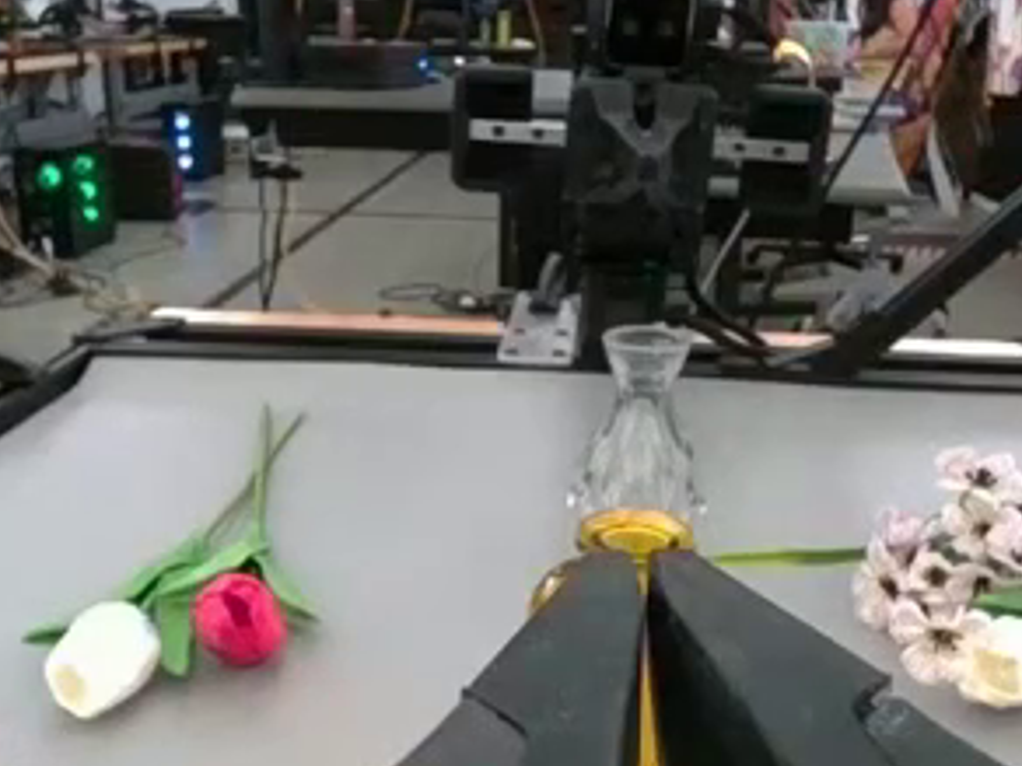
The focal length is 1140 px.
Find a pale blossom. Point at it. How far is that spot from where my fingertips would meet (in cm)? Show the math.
Where the fingertips would meet: pixel (639, 622), depth: about 11.0 cm
Pale blossom: pixel (1009, 655), depth: about 40.2 cm
Ahead = object depth - fingertip depth = 40.2 - 11.0 = 29.2 cm
Right of the fingertips: about 15.9 cm
Down from the fingertips: about 6.4 cm
Distance = sqrt(ahead^2 + right^2 + down^2) = sqrt(29.2^2 + 15.9^2 + 6.4^2) = 33.9 cm
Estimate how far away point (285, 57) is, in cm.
135.1
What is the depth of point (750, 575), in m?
0.508
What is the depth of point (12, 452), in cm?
61.0
